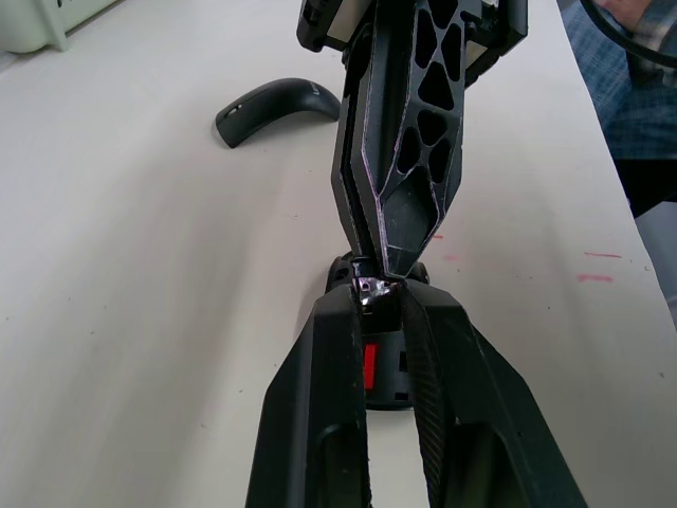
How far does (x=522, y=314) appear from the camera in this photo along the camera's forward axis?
23.5 centimetres

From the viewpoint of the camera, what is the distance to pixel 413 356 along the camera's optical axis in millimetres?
85

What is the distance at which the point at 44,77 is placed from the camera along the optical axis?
425mm

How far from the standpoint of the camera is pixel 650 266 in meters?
0.257

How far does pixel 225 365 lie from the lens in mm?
219

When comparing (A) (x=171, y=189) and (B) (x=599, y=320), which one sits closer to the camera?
(B) (x=599, y=320)

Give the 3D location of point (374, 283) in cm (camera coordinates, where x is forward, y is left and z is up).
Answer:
(9.9, -0.8, -0.6)

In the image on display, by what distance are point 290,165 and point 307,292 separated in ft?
0.401

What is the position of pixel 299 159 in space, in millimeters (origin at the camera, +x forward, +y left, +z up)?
(330, 33, 78)

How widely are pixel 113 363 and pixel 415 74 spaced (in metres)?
0.210

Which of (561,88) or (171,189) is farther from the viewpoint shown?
(561,88)

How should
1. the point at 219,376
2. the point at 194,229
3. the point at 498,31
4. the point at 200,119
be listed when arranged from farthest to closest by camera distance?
the point at 200,119 → the point at 194,229 → the point at 219,376 → the point at 498,31

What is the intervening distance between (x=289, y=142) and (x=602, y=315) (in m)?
0.254

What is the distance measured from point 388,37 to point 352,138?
2.7 cm

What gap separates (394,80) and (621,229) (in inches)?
9.78

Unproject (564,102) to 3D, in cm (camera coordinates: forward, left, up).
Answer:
(37.6, -20.3, 14.2)

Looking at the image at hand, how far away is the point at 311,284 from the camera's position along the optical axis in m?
0.251

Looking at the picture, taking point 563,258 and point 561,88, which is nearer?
point 563,258

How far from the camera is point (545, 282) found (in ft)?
0.818

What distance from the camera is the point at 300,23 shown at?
0.431ft

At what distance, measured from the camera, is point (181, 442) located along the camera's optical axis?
0.195 meters

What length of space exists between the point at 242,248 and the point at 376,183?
0.187m

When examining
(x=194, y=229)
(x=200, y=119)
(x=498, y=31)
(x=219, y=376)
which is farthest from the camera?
(x=200, y=119)
